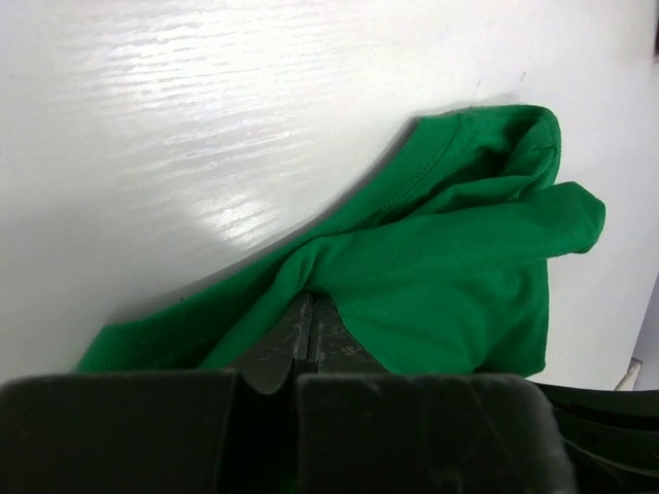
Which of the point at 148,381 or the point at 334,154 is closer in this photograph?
the point at 148,381

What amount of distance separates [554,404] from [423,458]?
230mm

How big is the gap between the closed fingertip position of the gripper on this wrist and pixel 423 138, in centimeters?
7.5

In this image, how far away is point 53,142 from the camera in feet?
0.300

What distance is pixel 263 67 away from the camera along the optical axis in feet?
0.378

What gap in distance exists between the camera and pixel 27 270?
9.7cm

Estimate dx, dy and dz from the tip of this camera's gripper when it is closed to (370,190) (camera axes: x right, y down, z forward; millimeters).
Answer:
(20, -39, 1)

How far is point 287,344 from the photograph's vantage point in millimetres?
92

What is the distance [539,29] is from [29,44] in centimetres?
20.4

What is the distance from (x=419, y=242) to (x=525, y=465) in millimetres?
124

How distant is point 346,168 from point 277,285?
50 millimetres

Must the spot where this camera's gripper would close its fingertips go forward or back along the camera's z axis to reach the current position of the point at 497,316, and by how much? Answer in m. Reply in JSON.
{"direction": "forward", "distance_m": 0.061}

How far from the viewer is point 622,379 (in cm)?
66.1

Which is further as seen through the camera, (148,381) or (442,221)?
(442,221)

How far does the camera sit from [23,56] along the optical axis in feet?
0.274

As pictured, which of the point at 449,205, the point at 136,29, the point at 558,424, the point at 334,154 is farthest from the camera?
the point at 558,424

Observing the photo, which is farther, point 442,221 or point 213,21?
point 442,221

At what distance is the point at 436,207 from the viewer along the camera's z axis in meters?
0.167

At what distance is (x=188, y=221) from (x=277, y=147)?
0.036 meters

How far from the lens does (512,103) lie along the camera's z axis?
0.198 m

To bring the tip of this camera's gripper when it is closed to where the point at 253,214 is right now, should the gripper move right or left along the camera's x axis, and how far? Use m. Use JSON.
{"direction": "left", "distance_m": 0.019}

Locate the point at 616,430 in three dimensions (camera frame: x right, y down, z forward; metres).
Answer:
(0.133, 0.083, 0.187)

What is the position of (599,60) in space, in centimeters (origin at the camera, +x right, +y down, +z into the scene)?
(15.9, -11.5, 23.7)

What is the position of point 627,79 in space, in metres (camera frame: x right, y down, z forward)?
(0.200, -0.117, 0.270)

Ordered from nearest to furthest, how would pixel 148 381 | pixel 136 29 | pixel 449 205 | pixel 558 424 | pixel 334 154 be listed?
pixel 148 381
pixel 136 29
pixel 334 154
pixel 449 205
pixel 558 424

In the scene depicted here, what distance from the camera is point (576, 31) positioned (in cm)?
21.1

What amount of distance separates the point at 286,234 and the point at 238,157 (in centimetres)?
3.2
